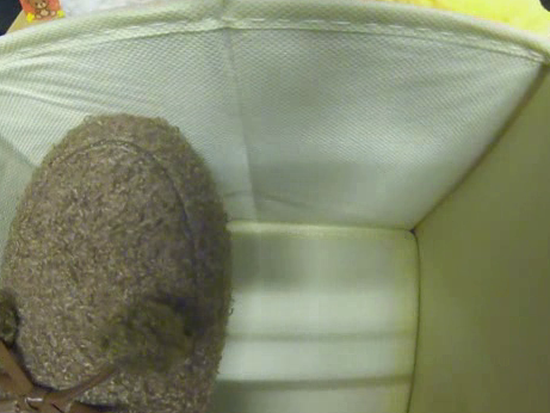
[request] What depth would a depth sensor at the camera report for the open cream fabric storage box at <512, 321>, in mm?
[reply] approx. 117 mm
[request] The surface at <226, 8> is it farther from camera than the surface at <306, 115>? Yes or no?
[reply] no
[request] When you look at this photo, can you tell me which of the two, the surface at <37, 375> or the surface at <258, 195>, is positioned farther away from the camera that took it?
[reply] the surface at <258, 195>
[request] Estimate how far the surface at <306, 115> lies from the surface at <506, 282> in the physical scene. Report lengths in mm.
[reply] approx. 98 mm
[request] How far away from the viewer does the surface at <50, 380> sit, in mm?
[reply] approx. 78 mm
